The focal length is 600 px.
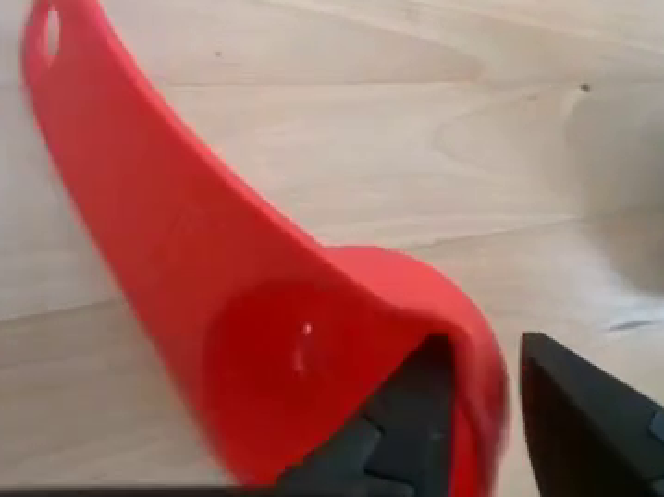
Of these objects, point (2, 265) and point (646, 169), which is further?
point (646, 169)

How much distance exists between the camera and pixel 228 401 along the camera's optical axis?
0.128 metres

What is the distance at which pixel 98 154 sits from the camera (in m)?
0.126

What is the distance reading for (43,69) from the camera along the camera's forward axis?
0.414 ft

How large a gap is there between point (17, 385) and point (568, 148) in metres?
0.167

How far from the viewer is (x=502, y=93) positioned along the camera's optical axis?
18.3 cm

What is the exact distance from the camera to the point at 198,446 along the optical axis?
0.131 meters

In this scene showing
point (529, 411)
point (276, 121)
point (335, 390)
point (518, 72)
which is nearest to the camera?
point (529, 411)

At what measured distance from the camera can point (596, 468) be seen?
66 millimetres

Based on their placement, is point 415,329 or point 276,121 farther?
point 276,121

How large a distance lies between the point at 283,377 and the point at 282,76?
2.98 inches

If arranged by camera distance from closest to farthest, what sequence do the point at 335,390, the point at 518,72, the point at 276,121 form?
the point at 335,390, the point at 276,121, the point at 518,72

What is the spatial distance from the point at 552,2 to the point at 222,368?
0.158 metres

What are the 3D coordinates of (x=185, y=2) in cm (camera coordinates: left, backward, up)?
(3.3, -14.5, 5.6)

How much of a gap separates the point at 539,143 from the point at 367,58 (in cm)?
6.5

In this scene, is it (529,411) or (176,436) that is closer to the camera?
(529,411)

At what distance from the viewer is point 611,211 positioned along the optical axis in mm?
200

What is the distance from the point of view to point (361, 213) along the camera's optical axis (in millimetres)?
161

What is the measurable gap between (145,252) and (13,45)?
0.151ft

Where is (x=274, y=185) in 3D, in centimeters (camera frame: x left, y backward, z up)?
(1.3, -15.1, 1.5)

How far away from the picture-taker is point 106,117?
0.413 feet

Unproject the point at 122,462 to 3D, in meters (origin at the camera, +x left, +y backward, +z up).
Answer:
(0.041, -0.126, -0.043)
